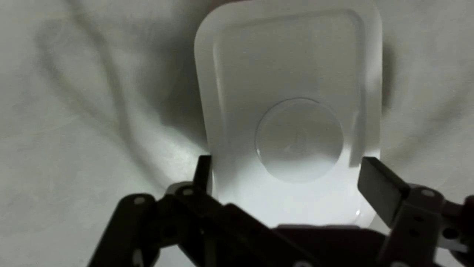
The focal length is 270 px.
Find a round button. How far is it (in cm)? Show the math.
Position in the image: (298, 135)
Opposite edges: (263, 164), (334, 115)
Apparent span = sqrt((334 - 263)^2 + (164 - 115)^2) = 86 px
True span ≈ 5.7 cm
Depth = focal length * true span / apparent span = 270 * 5.7 / 86 = 17.9 cm
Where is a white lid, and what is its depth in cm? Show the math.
Position in the image: (289, 53)
Opposite edges: (203, 113), (380, 113)
Apparent span = 380 - 203 = 177 px
True span ≈ 11.6 cm
Depth = focal length * true span / apparent span = 270 * 11.6 / 177 = 17.7 cm
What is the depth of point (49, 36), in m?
0.17
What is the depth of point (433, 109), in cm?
20.4
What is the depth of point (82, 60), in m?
0.17
